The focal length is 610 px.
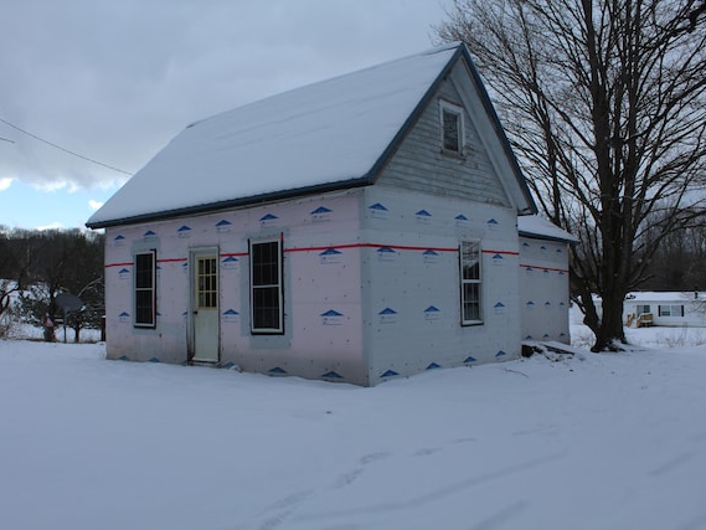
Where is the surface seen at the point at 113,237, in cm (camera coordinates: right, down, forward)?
(-571, -65, 1443)

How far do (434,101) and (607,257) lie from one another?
31.1 ft

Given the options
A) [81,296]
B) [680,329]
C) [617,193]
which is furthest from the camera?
[680,329]

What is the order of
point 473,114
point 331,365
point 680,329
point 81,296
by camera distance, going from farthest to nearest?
point 680,329 > point 81,296 > point 473,114 > point 331,365

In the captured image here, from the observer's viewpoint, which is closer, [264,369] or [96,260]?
[264,369]

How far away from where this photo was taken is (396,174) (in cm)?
1060

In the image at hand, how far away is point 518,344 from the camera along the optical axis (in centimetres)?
1365

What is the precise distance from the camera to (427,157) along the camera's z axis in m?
11.4

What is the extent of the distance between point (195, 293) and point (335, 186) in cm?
443

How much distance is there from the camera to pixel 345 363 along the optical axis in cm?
994

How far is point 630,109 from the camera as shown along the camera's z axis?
1582cm

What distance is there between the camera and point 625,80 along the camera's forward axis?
14.0 meters

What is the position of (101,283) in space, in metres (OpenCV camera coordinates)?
(-18.38, 1.36, 44.13)

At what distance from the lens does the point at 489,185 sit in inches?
519

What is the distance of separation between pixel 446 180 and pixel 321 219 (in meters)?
2.89

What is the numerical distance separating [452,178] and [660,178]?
857 centimetres

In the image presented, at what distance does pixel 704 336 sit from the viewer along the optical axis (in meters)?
35.9

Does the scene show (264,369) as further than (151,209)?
No

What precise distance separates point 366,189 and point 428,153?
2.09 m

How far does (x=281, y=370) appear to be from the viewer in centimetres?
1085

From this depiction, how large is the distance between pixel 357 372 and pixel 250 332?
102 inches

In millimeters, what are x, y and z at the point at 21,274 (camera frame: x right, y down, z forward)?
(-13072, 392, 23818)

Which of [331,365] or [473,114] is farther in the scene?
[473,114]
